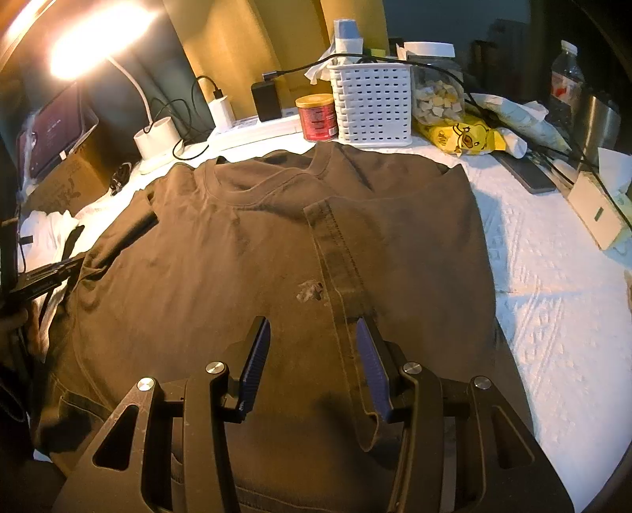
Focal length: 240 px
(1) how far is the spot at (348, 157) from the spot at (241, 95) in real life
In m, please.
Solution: 0.247 m
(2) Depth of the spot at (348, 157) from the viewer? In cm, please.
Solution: 25.6 cm
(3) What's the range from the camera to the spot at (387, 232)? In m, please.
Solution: 0.175 m
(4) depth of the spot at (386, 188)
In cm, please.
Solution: 22.2 cm
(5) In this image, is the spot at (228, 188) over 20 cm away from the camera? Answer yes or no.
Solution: Yes
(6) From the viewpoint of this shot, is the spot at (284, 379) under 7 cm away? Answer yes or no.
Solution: No
